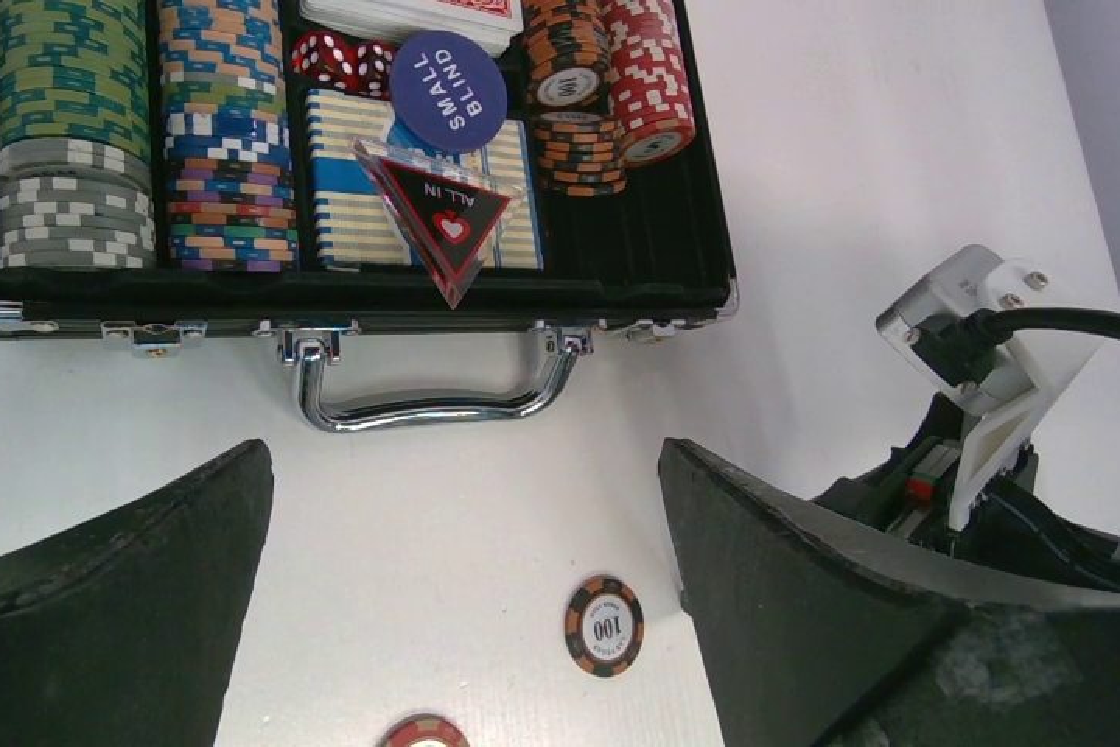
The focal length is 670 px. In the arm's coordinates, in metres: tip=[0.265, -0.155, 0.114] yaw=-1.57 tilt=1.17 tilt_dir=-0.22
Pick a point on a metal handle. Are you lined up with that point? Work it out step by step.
Metal handle: at (311, 354)
Where the gripper would land, going straight down: (330, 487)
Gap right in the picture: about -0.017 m
Gap up in the picture: about 0.040 m
Picture right, in the arm's axes = (cos(yaw), sin(yaw)) = (cos(-1.57), sin(-1.57)) = (0.001, -1.000)
Picture up, in the arm's axes = (-sin(yaw), cos(yaw)) = (1.000, 0.001)
Move = gap right * picture right + gap up * picture up = -0.017 * (0.001, -1.000) + 0.040 * (1.000, 0.001) = (0.040, 0.017) m
New position = tip + move = (0.265, -0.155) + (0.040, 0.017) = (0.305, -0.138) m
Distance to move = sqrt(0.040^2 + 0.017^2) = 0.043 m
Lined up (within 0.02 m)? 0.043 >= 0.02, so no
